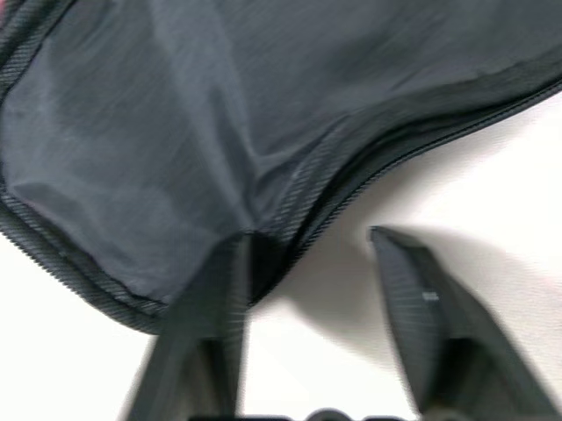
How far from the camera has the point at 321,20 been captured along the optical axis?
0.10m

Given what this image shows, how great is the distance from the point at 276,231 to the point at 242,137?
2.9cm

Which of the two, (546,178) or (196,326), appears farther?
(546,178)

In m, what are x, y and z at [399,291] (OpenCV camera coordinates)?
(0.029, 0.019, 0.082)

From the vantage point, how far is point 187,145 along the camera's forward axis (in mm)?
103

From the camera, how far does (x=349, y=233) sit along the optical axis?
11.0 cm

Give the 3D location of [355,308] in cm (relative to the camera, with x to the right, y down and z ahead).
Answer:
(2.5, 3.1, 10.9)

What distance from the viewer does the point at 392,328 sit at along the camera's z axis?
8.6 cm

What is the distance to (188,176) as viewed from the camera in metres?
0.10

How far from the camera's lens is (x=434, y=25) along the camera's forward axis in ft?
0.33

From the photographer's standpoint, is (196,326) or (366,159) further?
(366,159)

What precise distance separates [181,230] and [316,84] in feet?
0.19

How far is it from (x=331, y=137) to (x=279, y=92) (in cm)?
2.0

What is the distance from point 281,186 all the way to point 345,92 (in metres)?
0.03

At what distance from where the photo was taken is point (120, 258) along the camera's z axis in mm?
103

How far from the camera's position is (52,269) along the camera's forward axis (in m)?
0.10

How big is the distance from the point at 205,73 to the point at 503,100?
0.09 metres

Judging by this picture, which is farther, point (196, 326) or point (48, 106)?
point (48, 106)

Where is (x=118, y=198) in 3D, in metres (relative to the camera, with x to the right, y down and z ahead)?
(-0.048, -0.004, 0.104)

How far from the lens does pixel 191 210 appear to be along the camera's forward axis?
102 mm
